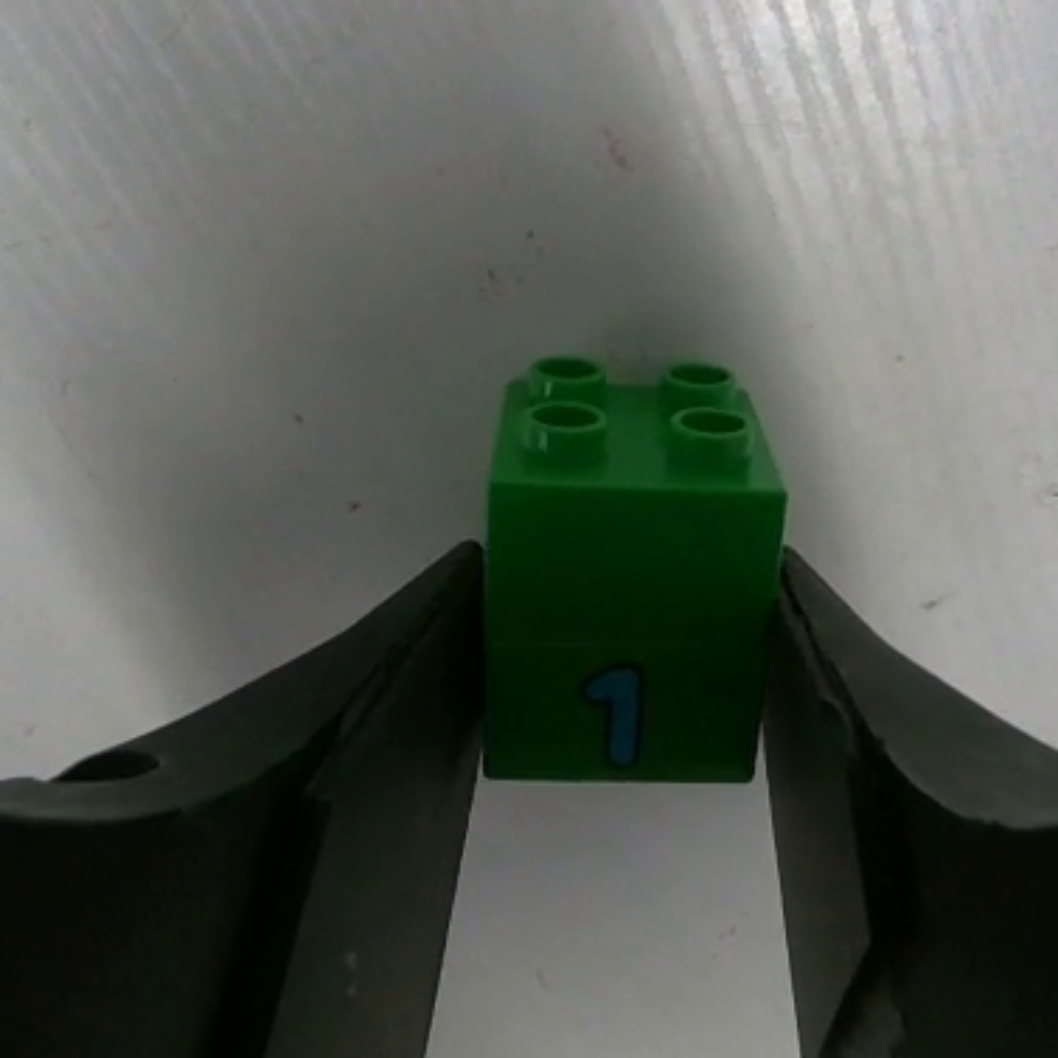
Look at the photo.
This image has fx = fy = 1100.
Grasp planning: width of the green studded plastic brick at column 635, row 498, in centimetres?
I'd say 3.1 cm.
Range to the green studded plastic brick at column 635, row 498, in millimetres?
Its depth is about 115 mm.
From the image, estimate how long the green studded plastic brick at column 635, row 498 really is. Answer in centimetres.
Estimated 4.7 cm.
